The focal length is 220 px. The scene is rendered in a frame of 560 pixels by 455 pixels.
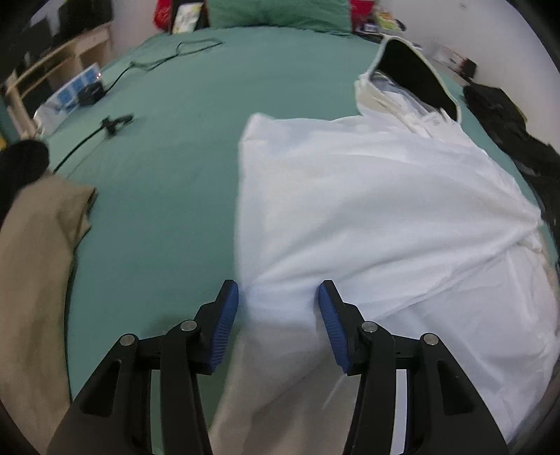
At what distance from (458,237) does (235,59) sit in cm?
44.5

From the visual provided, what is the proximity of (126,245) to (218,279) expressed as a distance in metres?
0.075

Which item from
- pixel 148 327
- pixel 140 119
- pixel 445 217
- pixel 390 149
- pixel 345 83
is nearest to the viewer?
pixel 148 327

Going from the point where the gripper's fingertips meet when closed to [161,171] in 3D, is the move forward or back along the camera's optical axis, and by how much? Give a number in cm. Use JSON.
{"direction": "forward", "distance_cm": 3.1}

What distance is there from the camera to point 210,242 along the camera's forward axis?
13.3 cm

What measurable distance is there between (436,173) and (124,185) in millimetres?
268

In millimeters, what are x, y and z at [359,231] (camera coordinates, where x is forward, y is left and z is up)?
(128, -51, -2)

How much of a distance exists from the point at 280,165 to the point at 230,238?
63 mm

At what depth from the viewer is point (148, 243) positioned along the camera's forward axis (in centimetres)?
12.9

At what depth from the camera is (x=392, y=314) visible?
0.363 ft

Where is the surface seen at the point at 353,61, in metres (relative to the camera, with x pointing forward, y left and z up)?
(0.375, -0.180, 0.397)

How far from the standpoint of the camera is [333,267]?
0.398 feet

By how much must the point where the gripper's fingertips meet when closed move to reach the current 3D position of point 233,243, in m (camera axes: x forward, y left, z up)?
(0.003, 0.027, 0.026)

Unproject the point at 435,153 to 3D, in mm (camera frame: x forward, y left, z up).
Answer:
(158, -152, 73)

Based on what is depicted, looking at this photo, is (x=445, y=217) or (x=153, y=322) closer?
(x=153, y=322)

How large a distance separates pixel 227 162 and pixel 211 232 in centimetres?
6.5

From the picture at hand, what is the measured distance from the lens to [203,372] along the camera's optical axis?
0.062m

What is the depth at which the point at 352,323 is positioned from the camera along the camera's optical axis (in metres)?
0.079

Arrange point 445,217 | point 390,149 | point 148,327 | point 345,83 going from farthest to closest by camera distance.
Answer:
1. point 345,83
2. point 390,149
3. point 445,217
4. point 148,327

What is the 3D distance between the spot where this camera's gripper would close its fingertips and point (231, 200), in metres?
0.067

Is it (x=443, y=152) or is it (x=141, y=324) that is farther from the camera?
(x=443, y=152)

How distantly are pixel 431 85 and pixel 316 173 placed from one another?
32.8cm

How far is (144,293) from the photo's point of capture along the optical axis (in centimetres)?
11.2

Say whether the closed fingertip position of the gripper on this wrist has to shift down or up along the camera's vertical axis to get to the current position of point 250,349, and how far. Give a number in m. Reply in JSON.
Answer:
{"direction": "down", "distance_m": 0.030}

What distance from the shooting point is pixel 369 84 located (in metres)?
0.219

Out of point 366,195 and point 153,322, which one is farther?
point 366,195

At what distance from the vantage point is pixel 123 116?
195 millimetres
